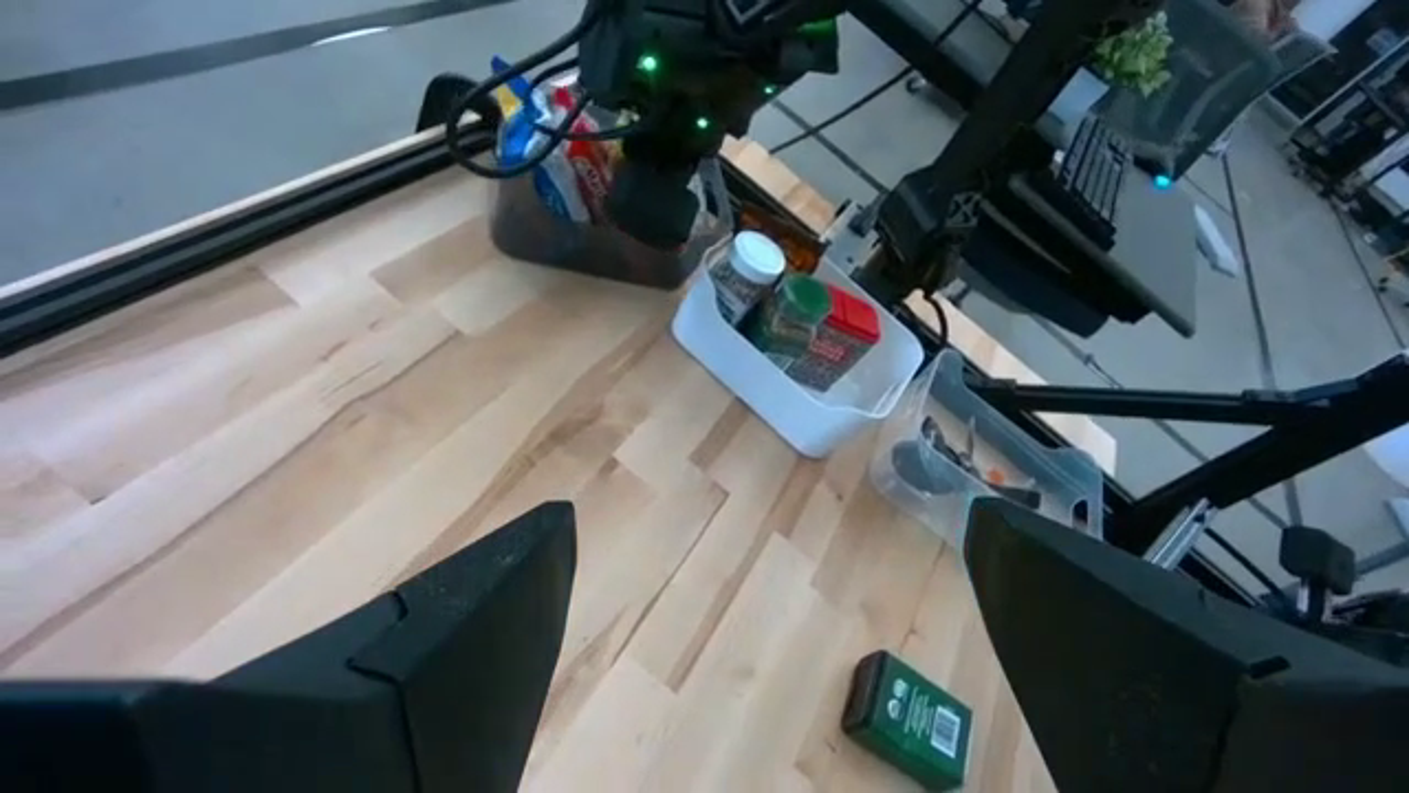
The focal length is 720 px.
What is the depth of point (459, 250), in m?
0.564
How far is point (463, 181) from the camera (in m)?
0.608
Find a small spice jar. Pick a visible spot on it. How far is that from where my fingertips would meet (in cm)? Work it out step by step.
Where the fingertips would meet: pixel (776, 528), depth ~ 11.0 cm
Small spice jar: pixel (745, 272), depth ~ 54.5 cm
Ahead = object depth - fingertip depth = 54.5 - 11.0 = 43.5 cm
Right of the fingertips ~ 1.6 cm
Down from the fingertips ~ -11.9 cm
Total distance = sqrt(ahead**2 + right**2 + down**2) = sqrt(43.5**2 + 1.6**2 + (-11.9)**2) = 45.1 cm
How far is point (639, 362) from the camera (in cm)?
58.5
